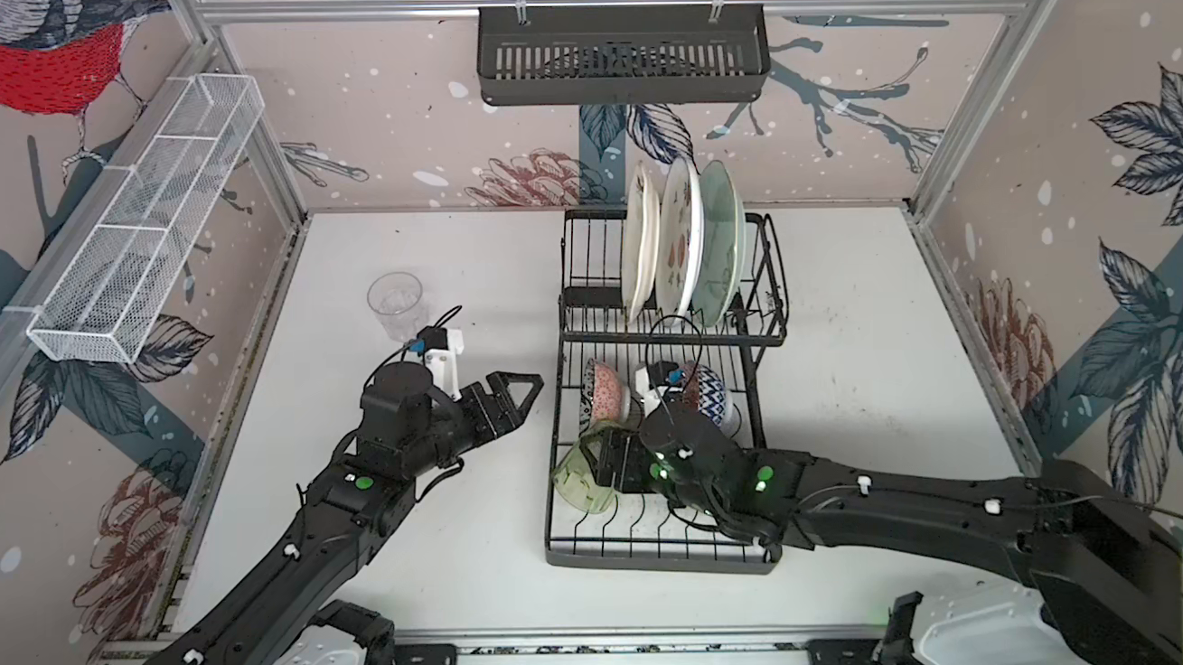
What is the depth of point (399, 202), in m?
1.275
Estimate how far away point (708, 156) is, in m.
1.206
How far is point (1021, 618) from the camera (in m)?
0.511
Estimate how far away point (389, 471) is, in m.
0.634
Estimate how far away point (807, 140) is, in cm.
117.8
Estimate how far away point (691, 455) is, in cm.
61.0
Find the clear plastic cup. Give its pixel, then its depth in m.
(399, 299), 1.067 m
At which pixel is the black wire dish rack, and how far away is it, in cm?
(680, 308), 71.7 cm
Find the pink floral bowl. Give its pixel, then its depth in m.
(608, 386), 0.867 m
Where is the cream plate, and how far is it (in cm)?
(640, 242), 69.4 cm
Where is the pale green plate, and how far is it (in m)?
(724, 269), 0.706 m
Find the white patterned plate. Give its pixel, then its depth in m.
(683, 275), 0.690 m
